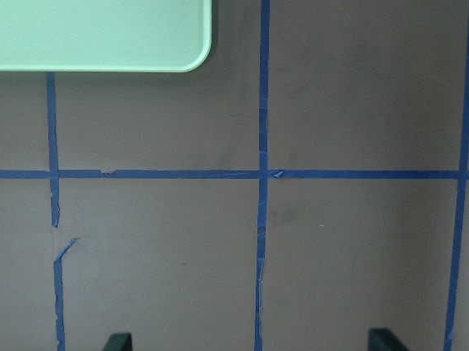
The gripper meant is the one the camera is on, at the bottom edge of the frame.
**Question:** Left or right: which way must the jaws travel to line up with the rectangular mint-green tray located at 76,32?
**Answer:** Should be left.

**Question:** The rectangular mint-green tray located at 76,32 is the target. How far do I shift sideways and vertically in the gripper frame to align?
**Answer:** Go 17.1cm left and 21.4cm up.

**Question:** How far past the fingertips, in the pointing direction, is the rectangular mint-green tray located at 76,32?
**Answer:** 28.4cm or so.

